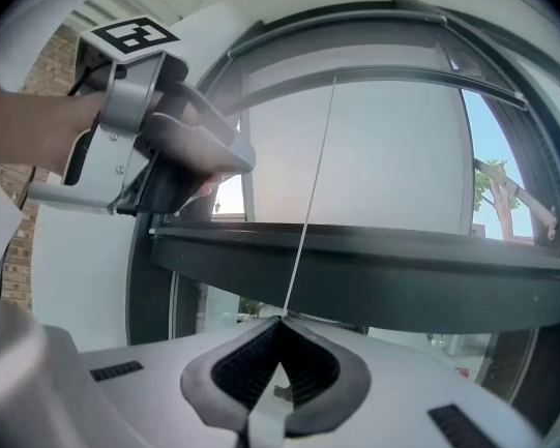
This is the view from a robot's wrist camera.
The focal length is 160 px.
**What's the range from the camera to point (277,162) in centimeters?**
56.5

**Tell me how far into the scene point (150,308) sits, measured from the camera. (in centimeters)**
31.7

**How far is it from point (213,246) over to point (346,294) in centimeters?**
19.6

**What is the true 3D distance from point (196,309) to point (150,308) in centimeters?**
15.2

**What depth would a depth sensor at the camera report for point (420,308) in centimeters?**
10.6

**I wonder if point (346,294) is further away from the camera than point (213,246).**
no

